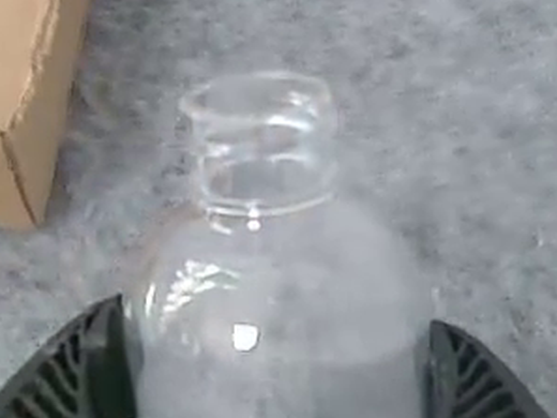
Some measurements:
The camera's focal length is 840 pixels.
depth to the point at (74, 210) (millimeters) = 240
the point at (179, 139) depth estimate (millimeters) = 251
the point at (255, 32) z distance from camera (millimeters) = 269
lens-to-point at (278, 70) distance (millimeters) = 263
